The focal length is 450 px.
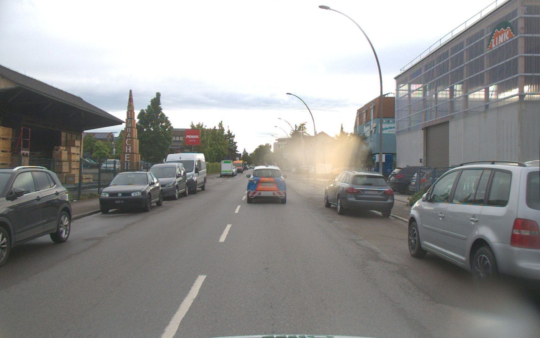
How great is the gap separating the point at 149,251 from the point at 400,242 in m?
5.20

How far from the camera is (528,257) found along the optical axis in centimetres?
496

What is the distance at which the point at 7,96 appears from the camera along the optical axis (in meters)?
29.2

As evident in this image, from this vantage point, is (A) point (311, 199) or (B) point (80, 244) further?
(A) point (311, 199)

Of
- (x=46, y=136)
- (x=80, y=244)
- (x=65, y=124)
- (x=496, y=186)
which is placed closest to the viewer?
(x=496, y=186)

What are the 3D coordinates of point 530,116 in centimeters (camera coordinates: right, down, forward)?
(1662, -308, 2947)

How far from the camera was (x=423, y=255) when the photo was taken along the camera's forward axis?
26.5 ft

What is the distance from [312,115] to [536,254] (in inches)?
1991

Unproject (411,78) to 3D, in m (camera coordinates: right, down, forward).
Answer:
(15.48, -9.44, 51.29)

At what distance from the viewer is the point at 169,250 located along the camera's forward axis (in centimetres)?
848

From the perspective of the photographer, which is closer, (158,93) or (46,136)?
(46,136)

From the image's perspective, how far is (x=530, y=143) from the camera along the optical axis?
96.6 feet

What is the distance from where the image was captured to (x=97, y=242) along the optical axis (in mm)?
9581

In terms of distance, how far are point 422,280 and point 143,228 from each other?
778cm

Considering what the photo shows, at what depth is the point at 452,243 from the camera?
6.69 meters

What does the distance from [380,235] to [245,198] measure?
12091mm

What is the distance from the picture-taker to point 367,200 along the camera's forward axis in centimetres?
1461

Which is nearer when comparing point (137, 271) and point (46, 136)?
point (137, 271)

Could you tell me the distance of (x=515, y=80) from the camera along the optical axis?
3005 cm

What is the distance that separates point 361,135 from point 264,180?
5031cm

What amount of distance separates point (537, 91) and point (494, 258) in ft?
93.7

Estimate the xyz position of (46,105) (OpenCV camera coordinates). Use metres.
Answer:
(-17.39, -4.41, 34.66)

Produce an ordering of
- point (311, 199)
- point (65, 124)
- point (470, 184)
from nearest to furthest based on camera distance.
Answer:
point (470, 184), point (311, 199), point (65, 124)
